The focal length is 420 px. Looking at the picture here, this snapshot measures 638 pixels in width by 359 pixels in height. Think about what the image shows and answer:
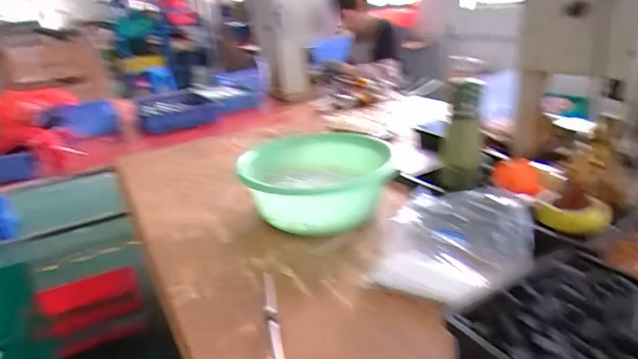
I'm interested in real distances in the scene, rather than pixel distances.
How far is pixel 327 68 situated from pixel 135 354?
4.584 feet

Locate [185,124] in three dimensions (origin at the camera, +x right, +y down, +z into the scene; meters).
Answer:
(-0.567, -0.235, 1.778)

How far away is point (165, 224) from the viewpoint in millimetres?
861

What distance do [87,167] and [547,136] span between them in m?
1.224

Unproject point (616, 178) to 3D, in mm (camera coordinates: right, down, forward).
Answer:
(486, -1, 687)

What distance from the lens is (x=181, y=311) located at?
1.955 feet

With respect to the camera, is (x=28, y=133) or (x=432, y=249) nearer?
(x=432, y=249)

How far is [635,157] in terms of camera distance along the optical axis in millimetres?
692

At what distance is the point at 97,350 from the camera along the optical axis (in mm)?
1439

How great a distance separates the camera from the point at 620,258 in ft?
2.178

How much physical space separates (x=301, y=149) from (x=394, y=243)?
0.413 meters

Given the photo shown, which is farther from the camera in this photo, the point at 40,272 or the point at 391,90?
the point at 40,272

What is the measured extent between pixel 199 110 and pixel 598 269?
57.96 inches

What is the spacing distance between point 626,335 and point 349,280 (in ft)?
1.123

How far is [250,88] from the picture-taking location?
1.963 m

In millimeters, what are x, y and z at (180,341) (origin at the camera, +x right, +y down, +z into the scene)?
(-184, 214, 557)

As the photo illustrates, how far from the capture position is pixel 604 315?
1.534 feet

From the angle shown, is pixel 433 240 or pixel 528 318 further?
pixel 433 240

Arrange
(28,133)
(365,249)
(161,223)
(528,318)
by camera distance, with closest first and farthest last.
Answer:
1. (528,318)
2. (365,249)
3. (161,223)
4. (28,133)

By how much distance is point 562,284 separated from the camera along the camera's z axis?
49.2cm

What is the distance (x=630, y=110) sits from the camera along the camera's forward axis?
739 millimetres

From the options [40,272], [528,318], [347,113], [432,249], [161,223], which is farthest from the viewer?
[40,272]

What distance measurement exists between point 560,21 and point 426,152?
0.442m
